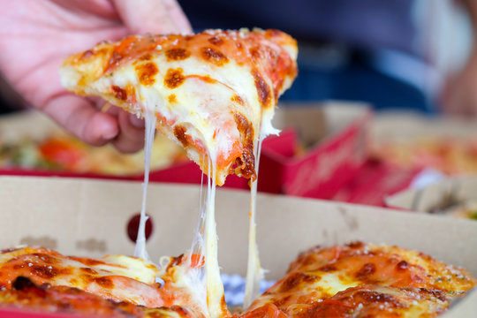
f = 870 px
Guess how far the stretched cheese string at pixel (252, 242) is from the lens. Use centimeters. Reply in plain English.
=> Roughly 42.3 cm.
Longest side of the stretched cheese string at pixel (252, 242) — how long? Use centimeters. Reply in plain English.
=> 8.3 cm.
